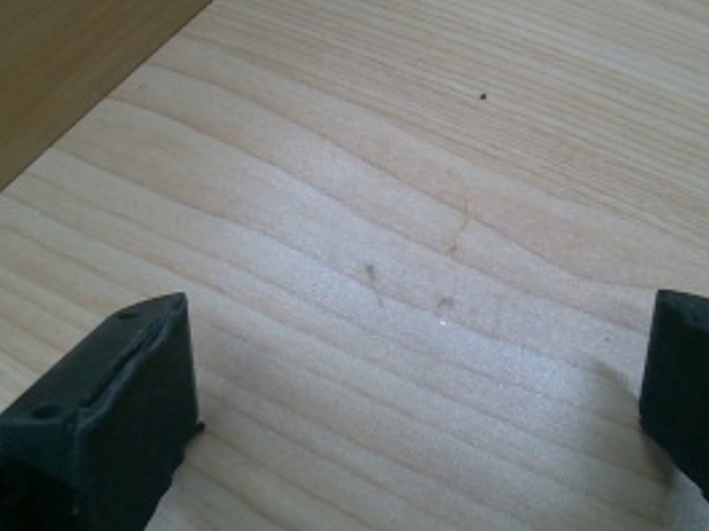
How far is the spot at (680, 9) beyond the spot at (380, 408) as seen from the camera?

5.5 cm

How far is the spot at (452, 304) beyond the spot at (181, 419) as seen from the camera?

2.9 cm

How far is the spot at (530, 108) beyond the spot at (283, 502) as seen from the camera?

4.4 cm

